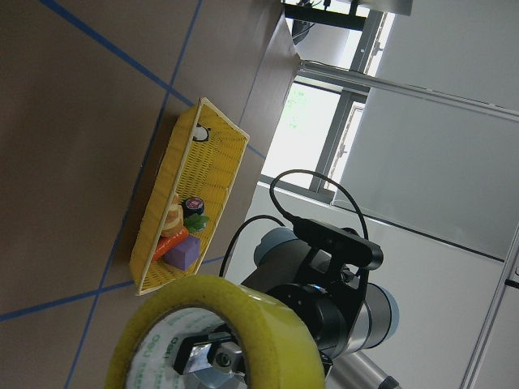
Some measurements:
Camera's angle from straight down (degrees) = 75 degrees
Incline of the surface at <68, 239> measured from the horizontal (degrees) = 0 degrees
